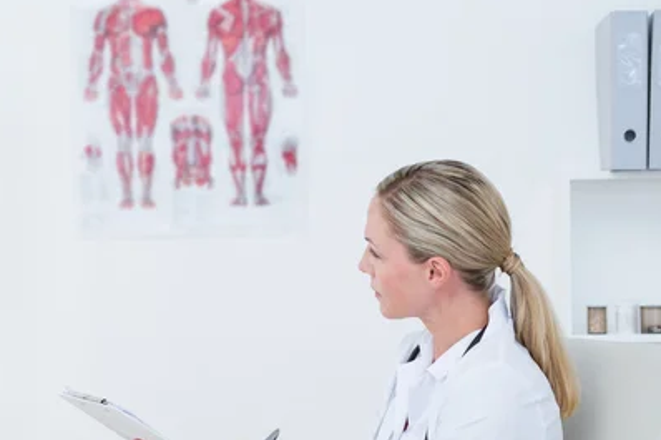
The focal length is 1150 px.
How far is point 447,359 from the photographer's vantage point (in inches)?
65.5

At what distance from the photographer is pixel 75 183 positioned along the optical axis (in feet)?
8.53

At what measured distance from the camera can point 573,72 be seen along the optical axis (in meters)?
2.57

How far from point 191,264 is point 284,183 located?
0.92 ft

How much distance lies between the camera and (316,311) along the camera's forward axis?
2598 mm

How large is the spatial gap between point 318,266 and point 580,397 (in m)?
1.03

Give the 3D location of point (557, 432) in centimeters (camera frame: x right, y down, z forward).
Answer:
(31, 29, 156)

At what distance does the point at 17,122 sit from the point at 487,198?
54.1 inches

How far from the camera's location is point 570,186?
8.26 ft

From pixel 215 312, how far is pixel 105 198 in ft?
1.18

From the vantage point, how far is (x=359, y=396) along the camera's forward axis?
103 inches

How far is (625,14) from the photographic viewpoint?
237cm

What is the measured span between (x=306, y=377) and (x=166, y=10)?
2.92ft

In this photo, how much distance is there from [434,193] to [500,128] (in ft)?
3.30

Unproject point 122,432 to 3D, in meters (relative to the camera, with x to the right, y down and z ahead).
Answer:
(-0.28, 0.29, 1.55)

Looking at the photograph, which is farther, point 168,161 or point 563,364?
point 168,161

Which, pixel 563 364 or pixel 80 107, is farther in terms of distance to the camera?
pixel 80 107

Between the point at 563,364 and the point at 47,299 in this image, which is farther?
the point at 47,299

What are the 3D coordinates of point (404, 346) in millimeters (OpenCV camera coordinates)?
(120, 206, 1864)

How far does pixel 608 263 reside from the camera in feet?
8.46

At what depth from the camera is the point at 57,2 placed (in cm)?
259
